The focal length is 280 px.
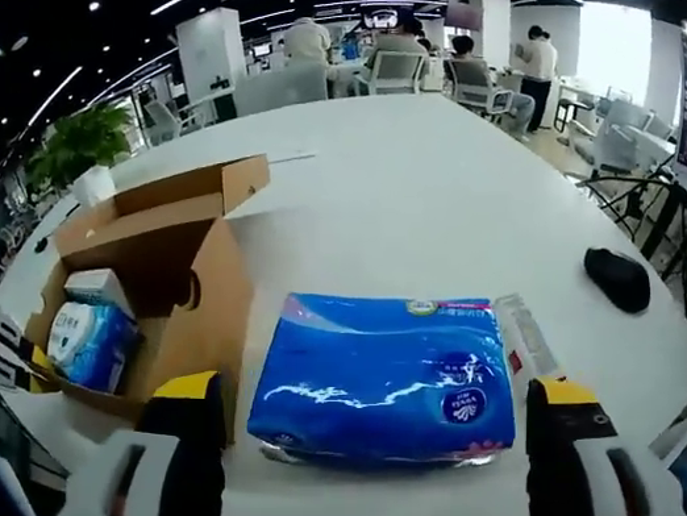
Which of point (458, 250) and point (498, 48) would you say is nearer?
point (458, 250)

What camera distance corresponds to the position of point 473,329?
0.453ft

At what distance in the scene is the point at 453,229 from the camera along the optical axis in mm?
299

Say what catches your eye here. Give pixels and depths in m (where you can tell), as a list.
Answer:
- box [207, 284]: 0.176 m
- potted plant [88, 146]
- blue soft tissue pack [384, 377]: 0.124 m
- white table [424, 199]: 0.350 m

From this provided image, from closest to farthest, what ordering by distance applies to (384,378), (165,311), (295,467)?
(384,378)
(295,467)
(165,311)

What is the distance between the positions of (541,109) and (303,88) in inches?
120.67

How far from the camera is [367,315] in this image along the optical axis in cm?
15.6

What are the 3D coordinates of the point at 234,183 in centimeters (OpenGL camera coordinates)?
(-9.7, 6.6, -22.8)

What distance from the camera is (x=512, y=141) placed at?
0.498 m

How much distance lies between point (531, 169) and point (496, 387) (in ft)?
1.465

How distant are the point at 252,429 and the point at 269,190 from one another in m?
0.375

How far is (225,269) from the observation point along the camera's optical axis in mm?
207

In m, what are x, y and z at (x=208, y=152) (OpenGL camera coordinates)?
(-0.388, 0.297, -0.681)

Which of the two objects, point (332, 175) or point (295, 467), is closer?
point (295, 467)

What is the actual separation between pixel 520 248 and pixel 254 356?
0.291m

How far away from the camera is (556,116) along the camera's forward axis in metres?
2.625

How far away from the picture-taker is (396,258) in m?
0.278

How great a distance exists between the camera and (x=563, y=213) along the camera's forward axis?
0.971 feet
